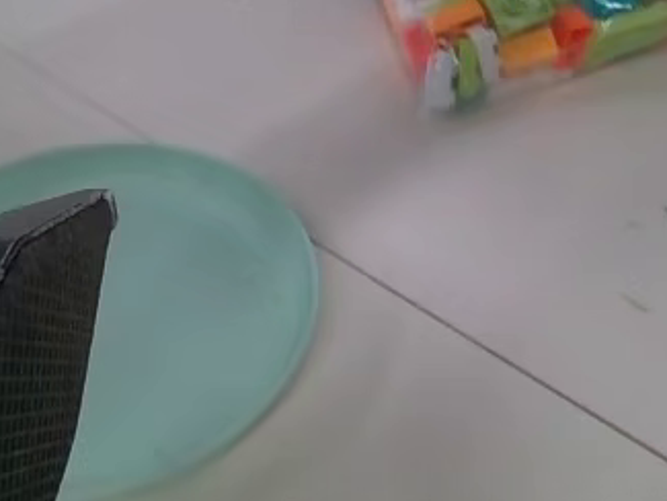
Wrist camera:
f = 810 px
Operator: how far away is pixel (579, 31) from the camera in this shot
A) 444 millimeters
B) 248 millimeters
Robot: A) 444 millimeters
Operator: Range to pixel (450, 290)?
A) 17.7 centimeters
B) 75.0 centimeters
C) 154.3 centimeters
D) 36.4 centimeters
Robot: D) 36.4 centimeters
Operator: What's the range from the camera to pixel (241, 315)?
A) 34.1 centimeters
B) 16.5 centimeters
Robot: A) 34.1 centimeters
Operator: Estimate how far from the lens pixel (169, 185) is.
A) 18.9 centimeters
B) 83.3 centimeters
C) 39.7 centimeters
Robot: C) 39.7 centimeters
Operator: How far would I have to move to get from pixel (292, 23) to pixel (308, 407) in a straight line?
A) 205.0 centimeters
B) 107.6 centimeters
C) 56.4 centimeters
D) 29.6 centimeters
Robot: D) 29.6 centimeters
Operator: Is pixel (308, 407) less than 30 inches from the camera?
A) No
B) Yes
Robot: B) Yes
